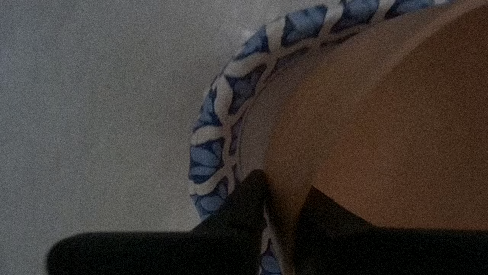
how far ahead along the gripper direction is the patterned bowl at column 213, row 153 11 mm.
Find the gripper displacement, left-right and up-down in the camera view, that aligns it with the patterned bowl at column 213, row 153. Left: 26 mm, up: 8 mm.
